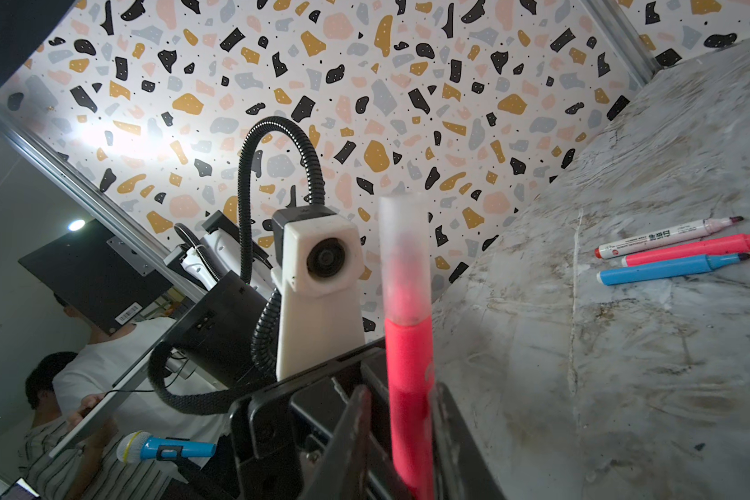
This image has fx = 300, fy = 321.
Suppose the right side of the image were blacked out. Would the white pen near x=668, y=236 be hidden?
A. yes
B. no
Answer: A
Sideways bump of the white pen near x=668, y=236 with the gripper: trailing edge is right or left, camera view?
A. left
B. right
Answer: A
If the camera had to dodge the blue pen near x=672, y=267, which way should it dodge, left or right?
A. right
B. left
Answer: B
